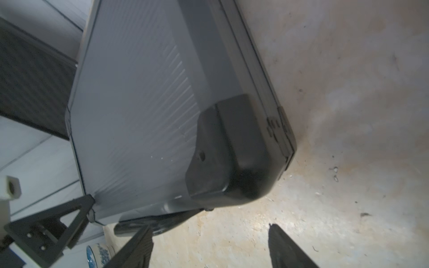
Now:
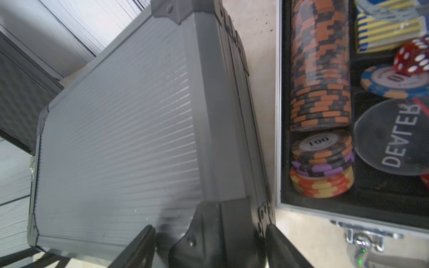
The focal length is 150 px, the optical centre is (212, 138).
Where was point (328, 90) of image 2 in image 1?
out of view
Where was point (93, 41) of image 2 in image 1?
[75, 12]
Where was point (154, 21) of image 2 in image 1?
out of view
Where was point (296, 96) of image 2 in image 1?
out of view
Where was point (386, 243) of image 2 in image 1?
out of view
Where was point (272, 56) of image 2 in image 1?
out of view
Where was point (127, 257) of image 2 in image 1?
on the gripper
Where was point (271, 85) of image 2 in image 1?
out of view
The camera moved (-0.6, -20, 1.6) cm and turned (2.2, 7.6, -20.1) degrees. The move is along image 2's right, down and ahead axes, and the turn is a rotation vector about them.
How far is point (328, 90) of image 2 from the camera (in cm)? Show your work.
In image 1: out of view, so can't triangulate
Estimated depth: about 10.8 cm
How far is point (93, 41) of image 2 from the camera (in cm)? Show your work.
In image 1: (75, 12)
Lens distortion: small, but non-square pixels can throw off triangulation
Estimated depth: about 35.5 cm
